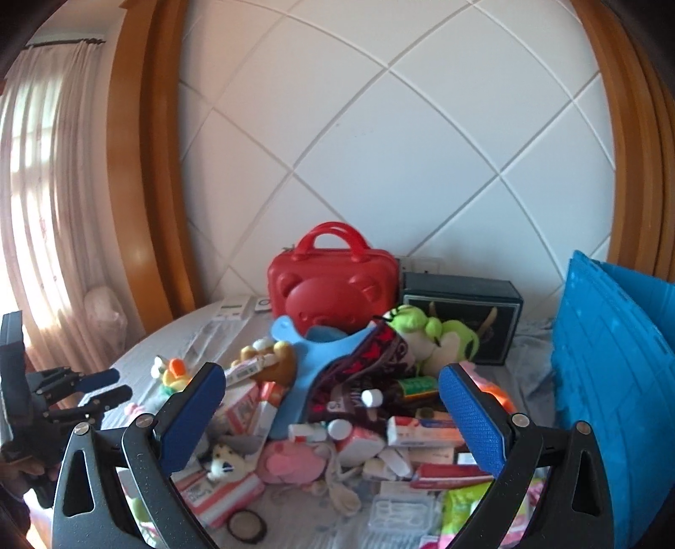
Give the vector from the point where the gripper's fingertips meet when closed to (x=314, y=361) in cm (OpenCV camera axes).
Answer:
(-3.0, 8.4, 28.8)

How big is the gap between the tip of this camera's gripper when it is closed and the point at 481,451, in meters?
0.083

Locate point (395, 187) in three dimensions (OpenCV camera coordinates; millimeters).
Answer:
(170, -273, 657)

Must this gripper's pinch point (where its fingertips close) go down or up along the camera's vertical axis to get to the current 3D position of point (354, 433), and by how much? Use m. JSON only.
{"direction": "down", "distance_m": 0.163}

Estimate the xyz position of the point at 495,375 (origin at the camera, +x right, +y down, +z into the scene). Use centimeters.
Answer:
(36.3, 19.5, 47.4)

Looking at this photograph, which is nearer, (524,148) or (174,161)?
(524,148)

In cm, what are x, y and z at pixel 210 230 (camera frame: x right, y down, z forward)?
(-44.9, -21.2, 87.3)

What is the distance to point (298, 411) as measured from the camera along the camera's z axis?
358mm

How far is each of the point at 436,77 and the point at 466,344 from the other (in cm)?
67.4

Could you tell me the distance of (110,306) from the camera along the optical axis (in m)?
1.053

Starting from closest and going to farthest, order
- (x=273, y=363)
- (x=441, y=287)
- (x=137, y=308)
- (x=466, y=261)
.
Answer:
(x=273, y=363), (x=441, y=287), (x=466, y=261), (x=137, y=308)

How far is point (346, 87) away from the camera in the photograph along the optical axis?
566 millimetres

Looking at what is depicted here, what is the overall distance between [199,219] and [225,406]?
76.9 cm

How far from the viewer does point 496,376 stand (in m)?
0.472

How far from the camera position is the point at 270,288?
58.7 cm

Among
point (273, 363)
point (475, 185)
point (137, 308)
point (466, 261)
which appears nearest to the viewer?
point (273, 363)

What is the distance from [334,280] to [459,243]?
0.395m

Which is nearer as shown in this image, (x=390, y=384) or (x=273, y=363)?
(x=390, y=384)

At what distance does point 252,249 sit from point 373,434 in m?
0.719

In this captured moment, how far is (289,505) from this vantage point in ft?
0.917

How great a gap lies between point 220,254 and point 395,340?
29.77 inches

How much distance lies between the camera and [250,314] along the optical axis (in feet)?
2.654

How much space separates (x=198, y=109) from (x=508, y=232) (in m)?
1.099

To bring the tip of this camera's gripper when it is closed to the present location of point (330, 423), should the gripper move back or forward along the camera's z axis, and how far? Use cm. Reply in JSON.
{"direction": "forward", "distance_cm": 19.3}

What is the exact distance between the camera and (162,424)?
0.208 ft

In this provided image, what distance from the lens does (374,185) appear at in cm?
67.0

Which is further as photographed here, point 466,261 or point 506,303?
point 466,261
